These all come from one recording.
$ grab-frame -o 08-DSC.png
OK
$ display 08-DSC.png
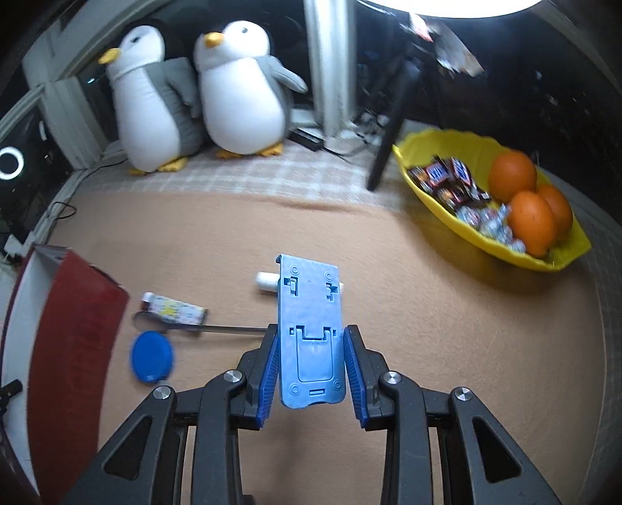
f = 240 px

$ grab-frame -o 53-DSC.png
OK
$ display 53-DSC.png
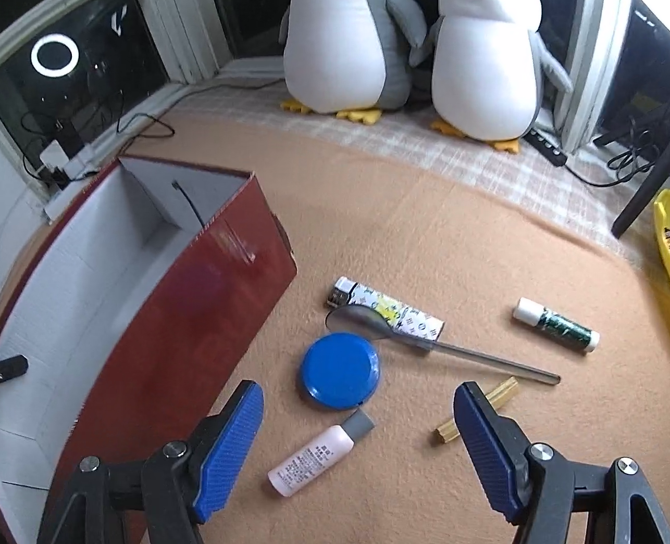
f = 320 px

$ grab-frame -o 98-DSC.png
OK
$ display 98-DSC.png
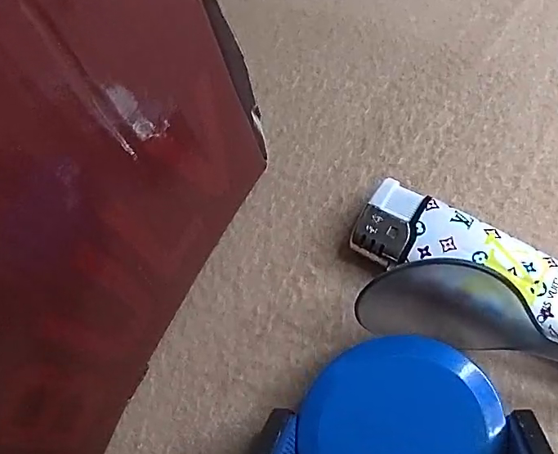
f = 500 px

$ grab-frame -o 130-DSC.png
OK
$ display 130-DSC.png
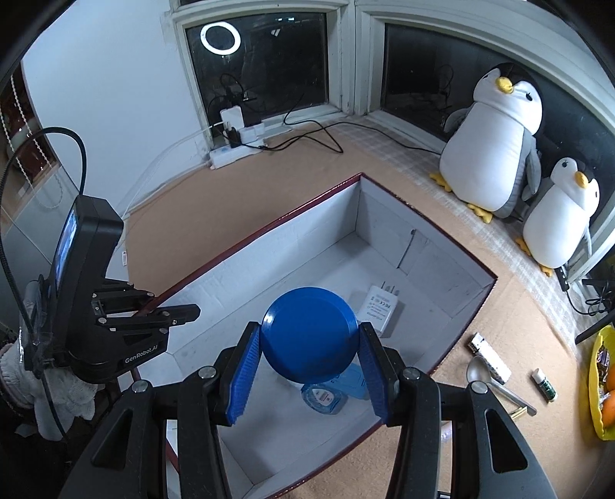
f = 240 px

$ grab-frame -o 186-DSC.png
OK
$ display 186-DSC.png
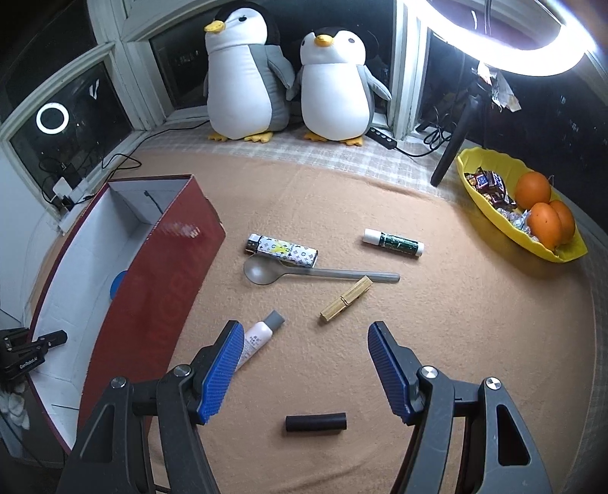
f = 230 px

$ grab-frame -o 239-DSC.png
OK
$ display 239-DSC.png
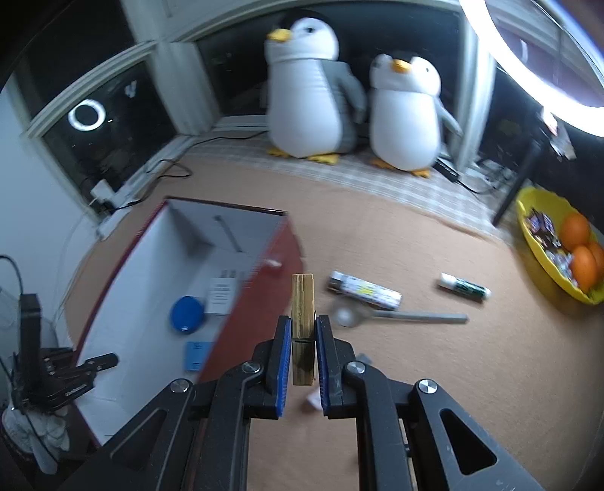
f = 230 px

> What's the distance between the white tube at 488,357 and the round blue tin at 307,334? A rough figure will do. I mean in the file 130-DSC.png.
approx. 256 millimetres
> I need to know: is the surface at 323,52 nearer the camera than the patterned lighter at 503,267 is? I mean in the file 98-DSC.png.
no
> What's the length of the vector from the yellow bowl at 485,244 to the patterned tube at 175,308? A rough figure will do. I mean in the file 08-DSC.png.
approx. 288 millimetres
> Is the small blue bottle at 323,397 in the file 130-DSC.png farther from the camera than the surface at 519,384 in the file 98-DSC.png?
yes
